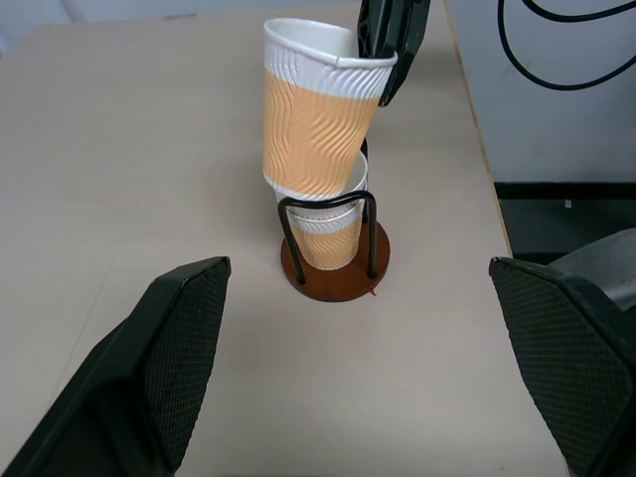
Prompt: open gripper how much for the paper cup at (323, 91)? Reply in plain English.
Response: The paper cup at (323, 91) is approximately 63 millimeters in width.

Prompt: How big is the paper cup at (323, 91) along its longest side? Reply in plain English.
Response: The overall length of the paper cup at (323, 91) works out to 104 millimeters.

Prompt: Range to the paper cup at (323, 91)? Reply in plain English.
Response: Measured from the camera, the paper cup at (323, 91) is 199 millimeters away.

